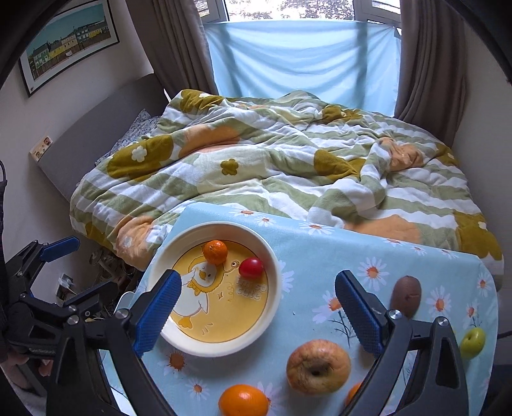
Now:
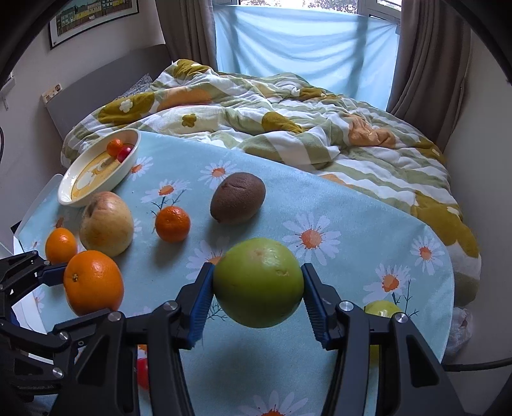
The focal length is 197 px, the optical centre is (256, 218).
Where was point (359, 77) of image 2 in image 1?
[364, 86]
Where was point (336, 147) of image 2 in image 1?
[385, 180]
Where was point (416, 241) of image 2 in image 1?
[478, 278]
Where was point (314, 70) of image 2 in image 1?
[320, 84]
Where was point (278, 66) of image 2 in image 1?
[283, 83]
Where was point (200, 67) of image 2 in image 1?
[212, 97]
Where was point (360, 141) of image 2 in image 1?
[398, 167]
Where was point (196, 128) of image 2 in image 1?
[241, 176]
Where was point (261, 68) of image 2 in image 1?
[265, 87]
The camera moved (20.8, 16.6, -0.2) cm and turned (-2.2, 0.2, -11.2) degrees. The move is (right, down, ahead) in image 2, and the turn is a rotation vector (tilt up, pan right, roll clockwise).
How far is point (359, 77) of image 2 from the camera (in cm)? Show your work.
Match in image 1: (364, 86)
Lens distortion: too large to triangulate
Depth by eye ≈ 92.0 cm
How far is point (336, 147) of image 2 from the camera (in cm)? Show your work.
Match in image 1: (385, 180)
Lens distortion: too large to triangulate
Depth by eye ≈ 57.0 cm
